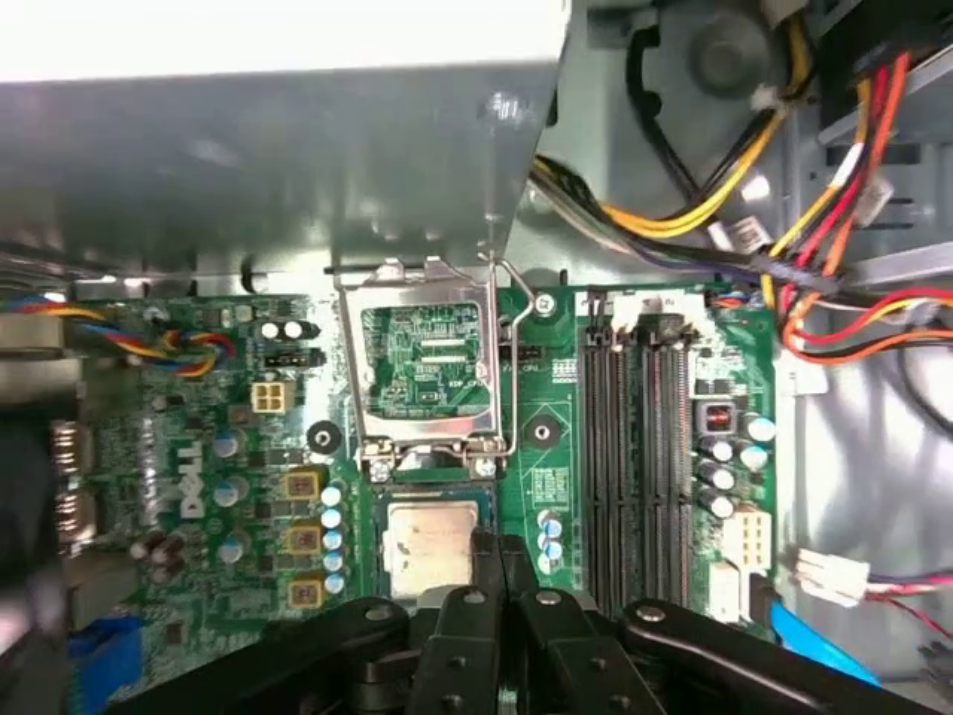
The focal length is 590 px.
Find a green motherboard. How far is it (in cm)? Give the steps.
Position in the image: (644, 408)
Edges: (97, 499), (773, 479)
Span in pixels = √((773 - 97)² + (499 - 479)²) = 676 px
Physical span ≈ 23.5 cm
Depth = focal length × physical span / span in pixels = 590 × 23.5 / 676 = 20.5 cm
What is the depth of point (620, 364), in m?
0.196
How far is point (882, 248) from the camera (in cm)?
20.4
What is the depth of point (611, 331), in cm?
19.0
